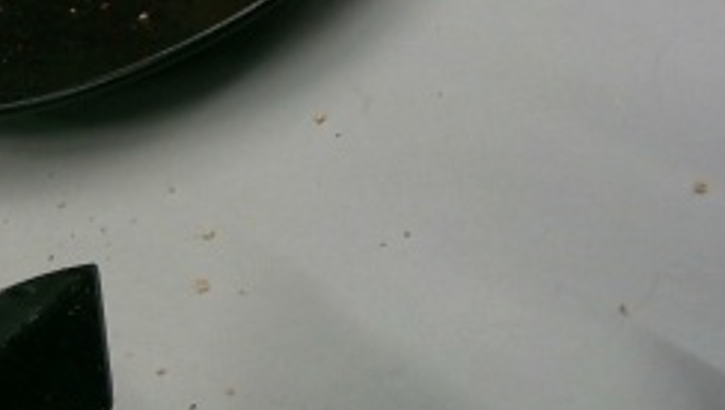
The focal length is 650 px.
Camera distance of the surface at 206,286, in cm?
13.7

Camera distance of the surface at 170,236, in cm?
14.8

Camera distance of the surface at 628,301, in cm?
11.6

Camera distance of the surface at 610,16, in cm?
15.9

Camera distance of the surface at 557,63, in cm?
15.4

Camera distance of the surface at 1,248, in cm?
15.6

